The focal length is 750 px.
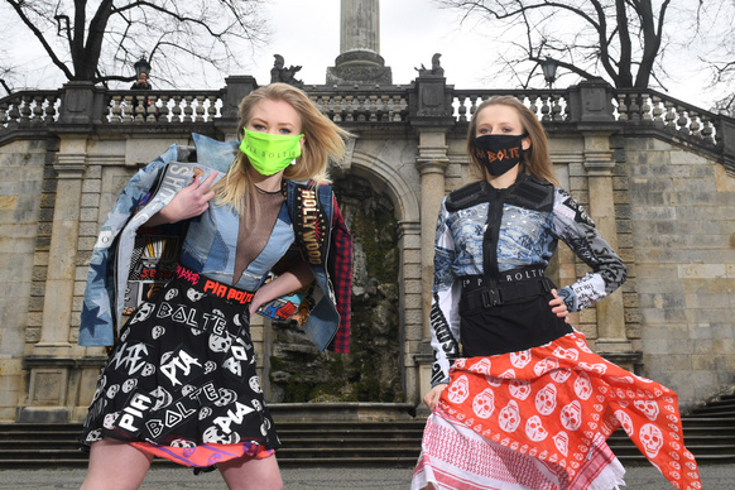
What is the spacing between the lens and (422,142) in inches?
615

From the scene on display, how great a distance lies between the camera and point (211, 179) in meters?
2.51

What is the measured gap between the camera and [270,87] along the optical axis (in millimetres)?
2773

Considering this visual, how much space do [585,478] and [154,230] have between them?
1.77m

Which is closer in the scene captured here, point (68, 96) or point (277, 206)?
point (277, 206)

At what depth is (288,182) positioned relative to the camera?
274 centimetres

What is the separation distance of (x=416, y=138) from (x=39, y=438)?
8998 mm

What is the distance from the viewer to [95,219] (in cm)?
1576

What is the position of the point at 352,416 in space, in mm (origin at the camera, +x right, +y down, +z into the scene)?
(-257, 3086, 13672)

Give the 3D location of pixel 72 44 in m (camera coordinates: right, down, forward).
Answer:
(-7.60, -5.17, 19.45)

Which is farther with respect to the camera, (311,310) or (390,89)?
(390,89)

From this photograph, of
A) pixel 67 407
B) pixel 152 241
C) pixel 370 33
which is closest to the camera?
pixel 152 241

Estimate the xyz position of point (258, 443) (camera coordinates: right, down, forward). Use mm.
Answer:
(-337, 614, 2352)

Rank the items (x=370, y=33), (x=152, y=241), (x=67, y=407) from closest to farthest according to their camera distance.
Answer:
1. (x=152, y=241)
2. (x=67, y=407)
3. (x=370, y=33)

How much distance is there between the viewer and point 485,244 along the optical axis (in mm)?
2945

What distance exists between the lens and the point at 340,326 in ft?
9.68

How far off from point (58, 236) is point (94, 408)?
14241 millimetres

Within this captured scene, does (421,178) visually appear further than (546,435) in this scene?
Yes

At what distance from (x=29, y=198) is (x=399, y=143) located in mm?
7847

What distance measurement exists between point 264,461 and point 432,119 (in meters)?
13.6

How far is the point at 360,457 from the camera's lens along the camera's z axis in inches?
436

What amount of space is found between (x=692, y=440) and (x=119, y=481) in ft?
36.6

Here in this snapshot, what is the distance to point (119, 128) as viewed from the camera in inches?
628
